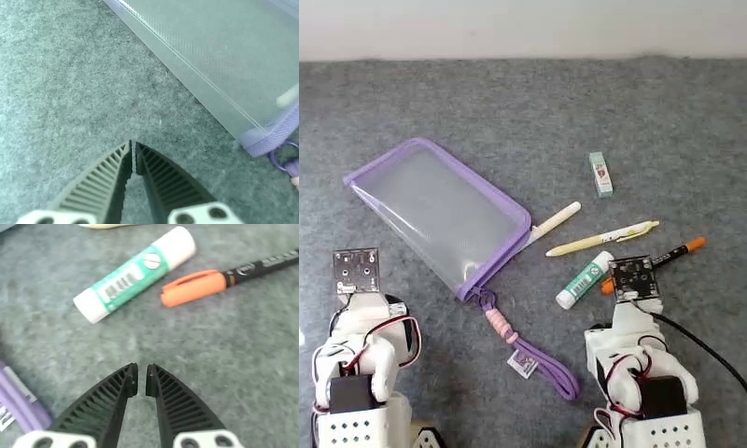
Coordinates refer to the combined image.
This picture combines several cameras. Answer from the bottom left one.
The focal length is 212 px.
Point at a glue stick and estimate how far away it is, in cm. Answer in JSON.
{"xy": [135, 273], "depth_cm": 12.6}
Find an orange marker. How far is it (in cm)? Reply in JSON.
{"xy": [196, 286], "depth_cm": 13.2}
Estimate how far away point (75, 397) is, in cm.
14.0
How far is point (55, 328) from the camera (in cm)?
14.4
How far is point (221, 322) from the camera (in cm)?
14.0
